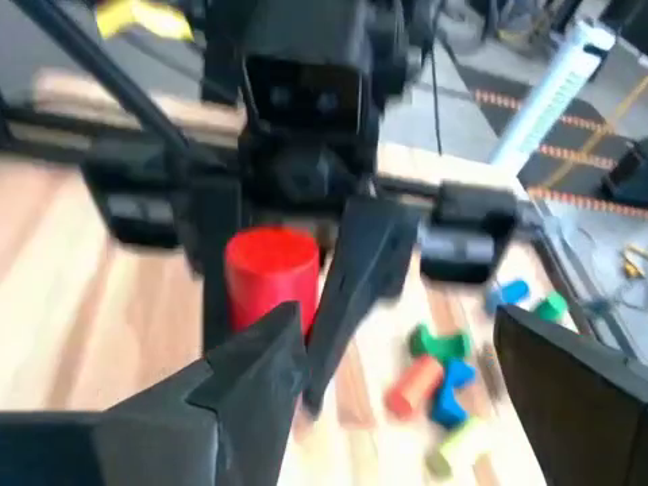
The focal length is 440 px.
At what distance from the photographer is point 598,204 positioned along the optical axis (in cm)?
266.7

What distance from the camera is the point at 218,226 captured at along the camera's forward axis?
6.75 inches

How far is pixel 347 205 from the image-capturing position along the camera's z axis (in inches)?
6.66

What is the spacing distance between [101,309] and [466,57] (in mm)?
3889

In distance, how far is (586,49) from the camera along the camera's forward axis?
167.1cm

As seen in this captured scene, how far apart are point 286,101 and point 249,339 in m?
0.109

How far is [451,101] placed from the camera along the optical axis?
9.701 feet

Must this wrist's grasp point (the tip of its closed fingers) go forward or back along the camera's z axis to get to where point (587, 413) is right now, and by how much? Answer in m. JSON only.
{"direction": "back", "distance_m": 0.042}

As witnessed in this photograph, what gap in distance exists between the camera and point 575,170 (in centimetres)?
283.9

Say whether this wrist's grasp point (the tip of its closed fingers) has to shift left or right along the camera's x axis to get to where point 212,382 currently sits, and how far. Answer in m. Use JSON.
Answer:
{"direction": "left", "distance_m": 0.037}

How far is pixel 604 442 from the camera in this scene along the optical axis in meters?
0.062

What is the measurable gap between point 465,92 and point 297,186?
10.879 feet

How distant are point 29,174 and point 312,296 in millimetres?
474

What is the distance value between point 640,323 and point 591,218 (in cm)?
76.4

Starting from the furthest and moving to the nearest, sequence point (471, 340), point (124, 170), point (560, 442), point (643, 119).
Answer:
point (643, 119), point (471, 340), point (124, 170), point (560, 442)

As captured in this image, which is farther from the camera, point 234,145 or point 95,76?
point 234,145

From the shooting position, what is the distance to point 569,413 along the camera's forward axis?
0.071 metres

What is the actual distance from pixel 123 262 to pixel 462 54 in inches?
151.09

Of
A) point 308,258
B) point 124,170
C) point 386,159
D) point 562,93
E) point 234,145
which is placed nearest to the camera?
point 308,258

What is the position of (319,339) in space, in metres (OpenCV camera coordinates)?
(-0.001, 0.032, 0.146)

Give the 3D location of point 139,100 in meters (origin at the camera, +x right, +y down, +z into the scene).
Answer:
(-0.186, -0.145, 0.462)

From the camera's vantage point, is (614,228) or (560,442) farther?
(614,228)

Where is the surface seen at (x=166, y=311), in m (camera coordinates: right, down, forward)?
(-0.149, 0.065, 0.432)

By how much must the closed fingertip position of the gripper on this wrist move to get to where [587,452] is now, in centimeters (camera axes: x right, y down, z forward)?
(2.2, 1.5, -4.1)

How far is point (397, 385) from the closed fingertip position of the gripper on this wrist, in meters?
0.343

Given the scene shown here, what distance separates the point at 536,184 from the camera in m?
2.554

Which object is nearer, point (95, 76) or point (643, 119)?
point (95, 76)
